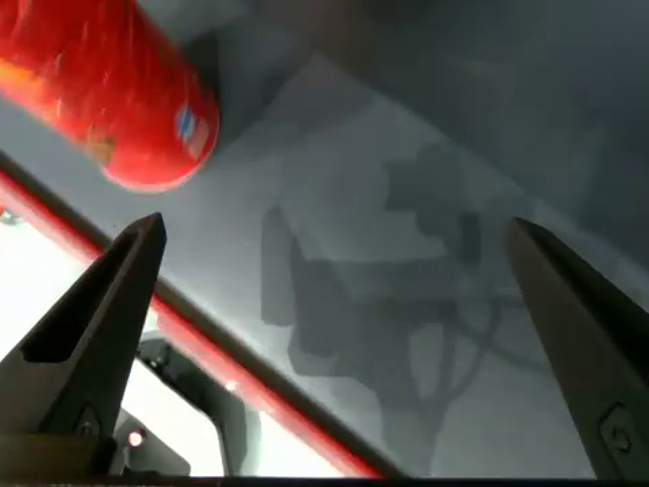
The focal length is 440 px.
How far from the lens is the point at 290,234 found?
227 millimetres

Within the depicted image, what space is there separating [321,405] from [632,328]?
0.515 feet

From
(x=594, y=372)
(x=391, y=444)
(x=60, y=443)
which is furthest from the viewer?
(x=391, y=444)

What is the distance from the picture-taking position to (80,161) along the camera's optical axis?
0.227 m

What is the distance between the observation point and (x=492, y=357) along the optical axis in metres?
0.224

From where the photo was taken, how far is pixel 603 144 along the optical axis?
0.798ft

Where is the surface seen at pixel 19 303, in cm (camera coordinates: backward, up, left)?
(-115.2, -16.2, 82.0)

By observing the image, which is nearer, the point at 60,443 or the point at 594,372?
the point at 60,443

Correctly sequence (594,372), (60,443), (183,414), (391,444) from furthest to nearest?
(183,414)
(391,444)
(594,372)
(60,443)

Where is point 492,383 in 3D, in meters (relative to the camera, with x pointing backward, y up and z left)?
(-0.222, -0.069, -0.083)

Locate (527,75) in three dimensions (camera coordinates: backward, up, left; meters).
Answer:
(-0.247, 0.092, -0.111)

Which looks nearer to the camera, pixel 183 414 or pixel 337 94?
pixel 337 94

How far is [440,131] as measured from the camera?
0.240 m

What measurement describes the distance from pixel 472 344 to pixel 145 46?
19.5 centimetres

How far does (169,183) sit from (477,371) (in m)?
0.182

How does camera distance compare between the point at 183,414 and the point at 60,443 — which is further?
the point at 183,414

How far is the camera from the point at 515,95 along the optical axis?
0.245 m

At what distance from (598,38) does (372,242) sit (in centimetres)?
17.3

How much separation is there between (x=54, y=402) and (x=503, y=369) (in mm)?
207

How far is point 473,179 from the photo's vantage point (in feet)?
0.777

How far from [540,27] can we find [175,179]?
21.6cm

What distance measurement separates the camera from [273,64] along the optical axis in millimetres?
240

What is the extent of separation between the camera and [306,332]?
221 mm
